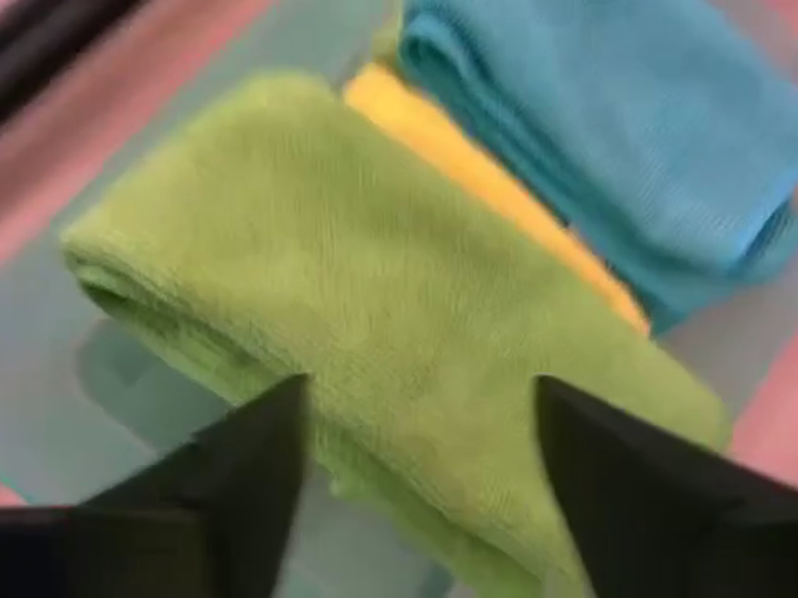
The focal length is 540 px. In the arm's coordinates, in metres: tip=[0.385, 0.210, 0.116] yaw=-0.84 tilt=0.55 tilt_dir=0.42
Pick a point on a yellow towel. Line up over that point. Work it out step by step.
Yellow towel: at (378, 97)
Where the gripper would land: (388, 398)
Gap right in the picture ≈ 0.002 m
Gap up in the picture ≈ 0.101 m
Picture right, in the arm's axes = (cos(yaw), sin(yaw)) = (cos(-0.84), sin(-0.84)) = (0.667, -0.745)
Picture up, in the arm's axes = (-sin(yaw), cos(yaw)) = (0.745, 0.667)
Move = gap right × picture right + gap up × picture up = 0.002 × (0.667, -0.745) + 0.101 × (0.745, 0.667) = (0.077, 0.066) m
New position = tip + move = (0.385, 0.210) + (0.077, 0.066) = (0.462, 0.276) m
Length of the move = √(0.077² + 0.066²) = 0.101 m
Lined up already (within 0.02 m)? 0.101 ≥ 0.02, so no
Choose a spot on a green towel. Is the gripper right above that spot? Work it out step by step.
Green towel: at (281, 249)
Where the gripper would land: (388, 398)
Gap right in the picture ≈ -0.029 m
Gap up in the picture ≈ 0.041 m
Picture right, in the arm's axes = (cos(yaw), sin(yaw)) = (cos(-0.84), sin(-0.84)) = (0.667, -0.745)
Picture up, in the arm's axes = (-sin(yaw), cos(yaw)) = (0.745, 0.667)
Move = gap right × picture right + gap up × picture up = -0.029 × (0.667, -0.745) + 0.041 × (0.745, 0.667) = (0.011, 0.049) m
New position = tip + move = (0.385, 0.210) + (0.011, 0.049) = (0.396, 0.259) m
Length of the move = √(0.011² + 0.049²) = 0.050 m
Lined up (within 0.02 m)? 0.050 ≥ 0.02, so no
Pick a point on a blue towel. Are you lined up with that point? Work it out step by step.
Blue towel: at (629, 105)
Where the gripper would land: (388, 398)
Gap right in the picture ≈ 0.087 m
Gap up in the picture ≈ 0.099 m
Picture right, in the arm's axes = (cos(yaw), sin(yaw)) = (cos(-0.84), sin(-0.84)) = (0.667, -0.745)
Picture up, in the arm's axes = (-sin(yaw), cos(yaw)) = (0.745, 0.667)
Move = gap right × picture right + gap up × picture up = 0.087 × (0.667, -0.745) + 0.099 × (0.745, 0.667) = (0.132, 0.001) m
New position = tip + move = (0.385, 0.210) + (0.132, 0.001) = (0.517, 0.211) m
Length of the move = √(0.132² + 0.001²) = 0.132 m
Lined up (within 0.02 m)? 0.132 ≥ 0.02, so no
